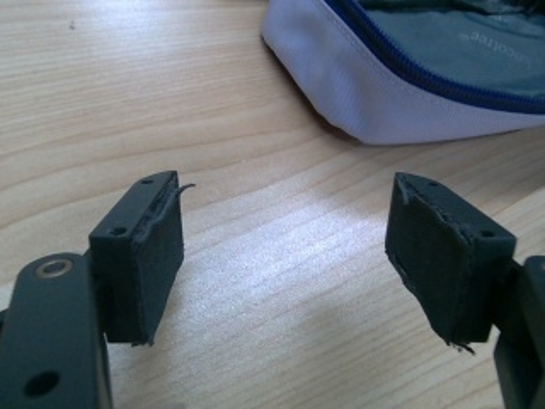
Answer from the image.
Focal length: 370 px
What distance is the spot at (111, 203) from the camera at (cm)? 12.3 cm
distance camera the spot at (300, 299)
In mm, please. 119 mm
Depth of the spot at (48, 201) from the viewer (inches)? 4.7 in
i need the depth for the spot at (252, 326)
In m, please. 0.111 m
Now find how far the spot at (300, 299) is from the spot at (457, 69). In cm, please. 15.8 cm
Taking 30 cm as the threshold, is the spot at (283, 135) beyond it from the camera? no
